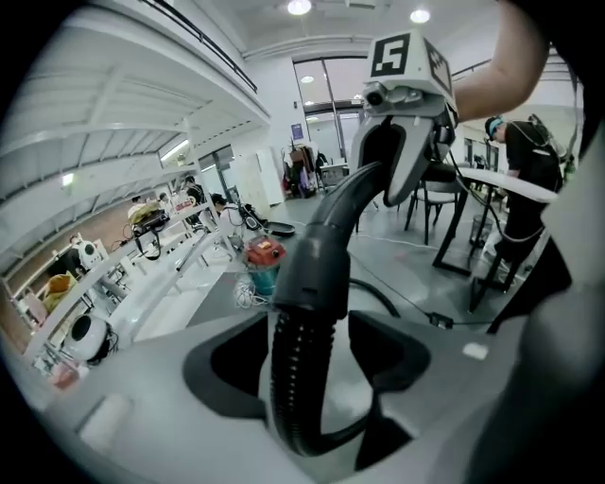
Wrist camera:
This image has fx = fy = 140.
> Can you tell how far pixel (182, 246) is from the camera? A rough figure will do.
Approx. 1.4 meters
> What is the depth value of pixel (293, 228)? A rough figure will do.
Approx. 2.0 meters
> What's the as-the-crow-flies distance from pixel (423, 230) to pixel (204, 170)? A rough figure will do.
Approx. 6.7 meters
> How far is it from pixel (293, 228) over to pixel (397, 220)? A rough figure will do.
Approx. 1.4 meters
